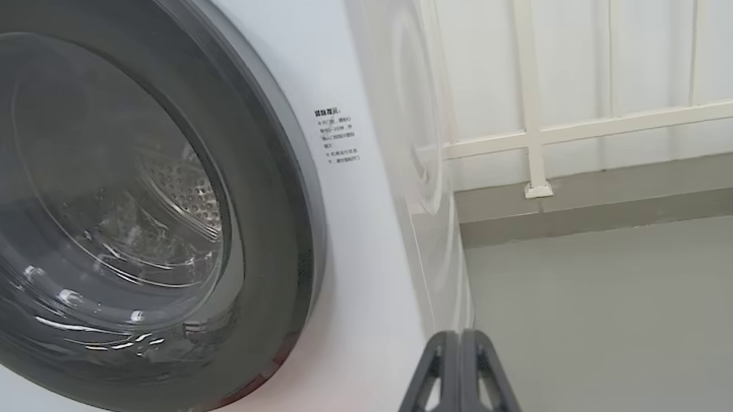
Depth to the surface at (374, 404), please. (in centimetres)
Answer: The camera is 57.2 centimetres from the surface at (374, 404).
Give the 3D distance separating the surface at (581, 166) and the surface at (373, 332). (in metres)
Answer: Best guess: 1.155 metres.
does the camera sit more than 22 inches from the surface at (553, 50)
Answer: yes
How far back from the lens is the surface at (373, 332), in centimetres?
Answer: I'd say 53.4 centimetres.
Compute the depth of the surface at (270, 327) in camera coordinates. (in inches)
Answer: Its depth is about 20.2 inches.
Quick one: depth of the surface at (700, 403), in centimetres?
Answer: About 64.5 centimetres.
